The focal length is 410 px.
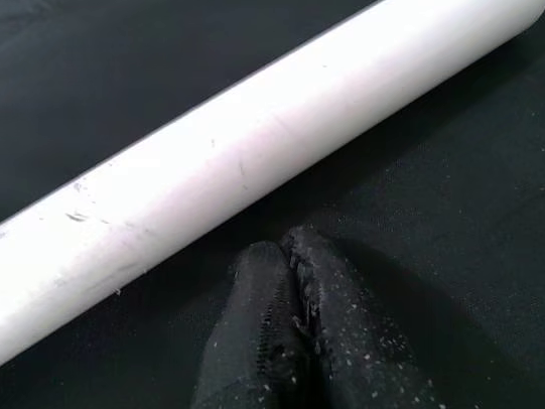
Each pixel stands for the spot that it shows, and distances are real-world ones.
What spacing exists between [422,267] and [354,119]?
40mm

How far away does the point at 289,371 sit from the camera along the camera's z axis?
0.193 ft

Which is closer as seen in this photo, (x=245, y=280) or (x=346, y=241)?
(x=245, y=280)

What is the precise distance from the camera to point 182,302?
0.340 feet

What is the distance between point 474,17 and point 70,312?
0.405 feet

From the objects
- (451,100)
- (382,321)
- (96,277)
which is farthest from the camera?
(451,100)

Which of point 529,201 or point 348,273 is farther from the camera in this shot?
point 529,201

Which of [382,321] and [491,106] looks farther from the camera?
[491,106]

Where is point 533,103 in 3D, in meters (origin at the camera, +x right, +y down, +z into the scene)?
(0.074, -0.029, 0.119)

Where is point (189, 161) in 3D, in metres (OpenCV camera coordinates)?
(-0.019, -0.010, 0.093)

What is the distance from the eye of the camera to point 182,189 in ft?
0.303

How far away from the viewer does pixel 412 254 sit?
10.4 cm

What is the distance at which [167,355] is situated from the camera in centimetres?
9.9

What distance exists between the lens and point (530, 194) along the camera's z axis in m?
0.106

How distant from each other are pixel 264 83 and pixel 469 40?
0.056 m

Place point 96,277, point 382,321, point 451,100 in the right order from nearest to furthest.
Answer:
point 382,321
point 96,277
point 451,100

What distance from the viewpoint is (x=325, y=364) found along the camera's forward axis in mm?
61

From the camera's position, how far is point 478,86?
12.3cm

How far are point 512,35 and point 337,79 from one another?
0.187 feet

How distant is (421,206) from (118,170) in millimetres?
77

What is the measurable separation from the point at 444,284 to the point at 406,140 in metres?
0.042

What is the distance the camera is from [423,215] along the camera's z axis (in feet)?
0.356

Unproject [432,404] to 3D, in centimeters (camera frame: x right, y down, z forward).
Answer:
(2.1, 2.7, 5.5)
